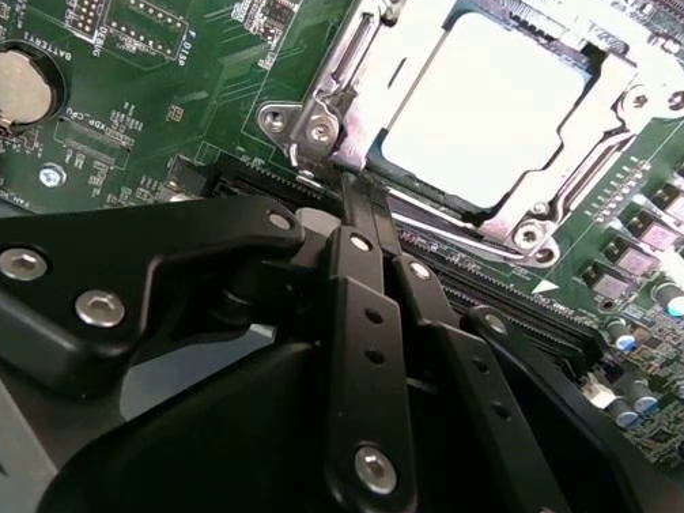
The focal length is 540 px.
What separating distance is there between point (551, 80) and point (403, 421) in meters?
0.10

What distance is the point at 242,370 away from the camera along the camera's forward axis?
7.8 centimetres

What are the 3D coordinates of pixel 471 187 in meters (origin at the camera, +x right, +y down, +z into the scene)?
(0.036, -0.019, 0.152)

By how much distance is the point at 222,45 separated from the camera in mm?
138

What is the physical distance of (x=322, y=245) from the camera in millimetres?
118

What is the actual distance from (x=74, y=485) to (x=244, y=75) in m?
0.11

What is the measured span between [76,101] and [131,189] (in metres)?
0.03

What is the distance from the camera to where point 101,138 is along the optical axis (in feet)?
0.49

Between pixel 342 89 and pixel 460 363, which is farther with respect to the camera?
pixel 342 89

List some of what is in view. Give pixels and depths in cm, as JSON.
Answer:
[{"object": "cpu cover", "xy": [356, 38], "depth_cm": 13.2}]

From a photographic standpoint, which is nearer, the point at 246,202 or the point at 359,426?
the point at 359,426

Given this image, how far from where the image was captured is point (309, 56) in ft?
0.46

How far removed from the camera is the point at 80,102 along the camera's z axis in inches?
5.72

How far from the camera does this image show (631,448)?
9.4 centimetres

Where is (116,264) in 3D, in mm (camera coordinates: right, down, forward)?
(-33, 1, 78)

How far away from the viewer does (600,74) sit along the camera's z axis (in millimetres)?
136

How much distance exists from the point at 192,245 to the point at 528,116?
96 millimetres

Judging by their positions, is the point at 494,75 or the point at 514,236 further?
the point at 514,236
